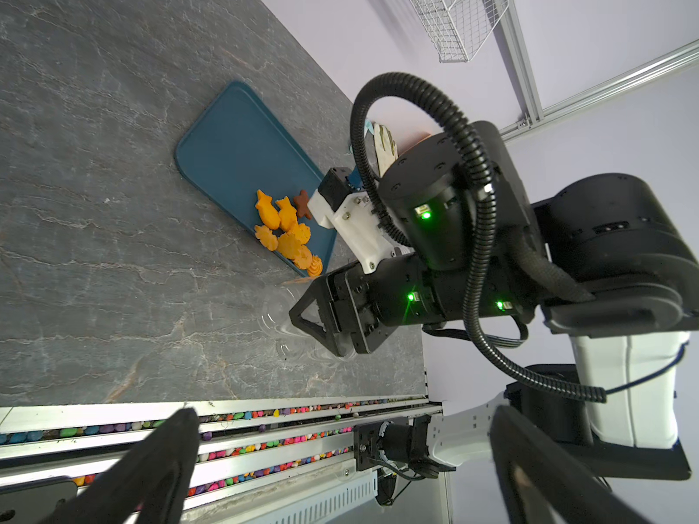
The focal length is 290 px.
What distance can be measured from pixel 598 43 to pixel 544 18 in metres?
0.16

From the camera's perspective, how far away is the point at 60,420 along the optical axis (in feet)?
0.82

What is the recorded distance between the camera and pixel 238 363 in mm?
393

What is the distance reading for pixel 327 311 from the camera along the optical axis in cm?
23.0

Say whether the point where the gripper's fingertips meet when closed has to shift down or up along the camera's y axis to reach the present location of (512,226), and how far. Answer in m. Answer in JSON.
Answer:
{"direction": "up", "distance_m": 0.066}

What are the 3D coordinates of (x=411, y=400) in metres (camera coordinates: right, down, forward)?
(0.153, 0.321, 0.741)

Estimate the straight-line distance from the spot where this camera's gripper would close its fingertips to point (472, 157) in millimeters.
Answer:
113

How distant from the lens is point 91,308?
0.28m

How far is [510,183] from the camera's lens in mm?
143

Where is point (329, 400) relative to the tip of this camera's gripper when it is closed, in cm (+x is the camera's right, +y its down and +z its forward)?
(-3.2, 17.7, 41.9)

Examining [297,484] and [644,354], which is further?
[297,484]

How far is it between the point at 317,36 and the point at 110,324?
0.67m

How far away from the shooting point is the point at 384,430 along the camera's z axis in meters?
0.58

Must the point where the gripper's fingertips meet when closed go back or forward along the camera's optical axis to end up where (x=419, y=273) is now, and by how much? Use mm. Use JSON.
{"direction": "forward", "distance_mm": 104}

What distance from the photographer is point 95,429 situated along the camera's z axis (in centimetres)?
26.9

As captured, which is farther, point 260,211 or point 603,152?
point 603,152

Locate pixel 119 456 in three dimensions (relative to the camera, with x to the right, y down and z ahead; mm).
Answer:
(-224, 177, 278)

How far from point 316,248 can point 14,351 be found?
403mm

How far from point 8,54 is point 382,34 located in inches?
24.81

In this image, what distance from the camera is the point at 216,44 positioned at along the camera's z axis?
1.530 ft

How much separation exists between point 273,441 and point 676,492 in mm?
789

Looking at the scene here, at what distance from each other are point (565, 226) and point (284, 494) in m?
0.45

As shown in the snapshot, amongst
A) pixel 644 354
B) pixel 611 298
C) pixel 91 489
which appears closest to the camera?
pixel 91 489

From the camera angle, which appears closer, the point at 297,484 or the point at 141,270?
the point at 141,270

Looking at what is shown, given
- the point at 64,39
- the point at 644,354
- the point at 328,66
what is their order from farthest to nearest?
the point at 328,66
the point at 64,39
the point at 644,354

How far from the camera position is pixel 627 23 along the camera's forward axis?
646 millimetres

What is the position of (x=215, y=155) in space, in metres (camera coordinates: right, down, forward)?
(-0.197, -0.147, 0.422)
